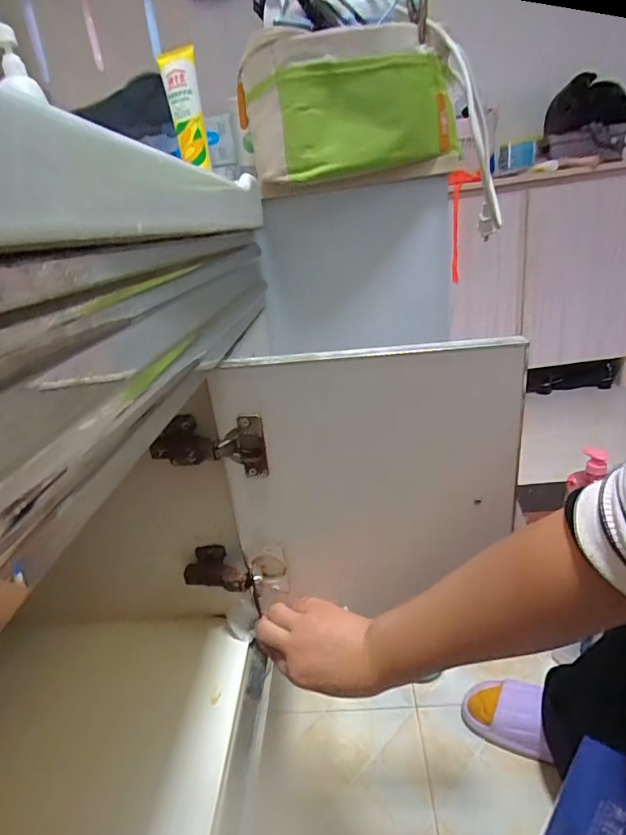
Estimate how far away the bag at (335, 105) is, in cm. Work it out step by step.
Edge pixels: (244, 105), (453, 105)
Real span ≈ 25.0 cm
Apparent span = 453 − 244 = 209 px
Focal length ≈ 480 px
Distance = focal length × real span ÷ apparent span = 480 × 25.0 ÷ 209 = 57.4 cm
